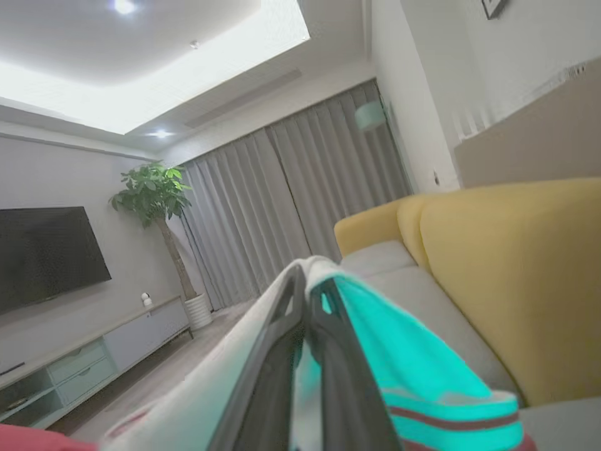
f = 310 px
1. From pixel (583, 302), how far is pixel (109, 295)?
[A] 6 feet [B] 11 feet
[B]
2. Tell me the distance from the viewpoint to pixel (499, 118).
[A] 11 feet [B] 6 feet
[B]
3. I need to know: is pixel (397, 271) nearer the camera than pixel (439, 294) is?
[A] Yes [B] No
[B]
4. For the log: distance between pixel (397, 271) and pixel (439, 294)?
[A] 1 foot [B] 2 feet
[B]
5. In this image, which is closer: pixel (549, 412) or pixel (72, 59)?
[A] pixel (72, 59) [B] pixel (549, 412)
[B]
6. Measure how far pixel (549, 412) and pixel (72, 59) are from each other.
[A] 7 feet [B] 3 feet [C] 11 feet [D] 5 feet
[C]
7. Okay, pixel (109, 295) versus pixel (583, 302): which one's closer to the camera?
[A] pixel (109, 295) [B] pixel (583, 302)
[B]
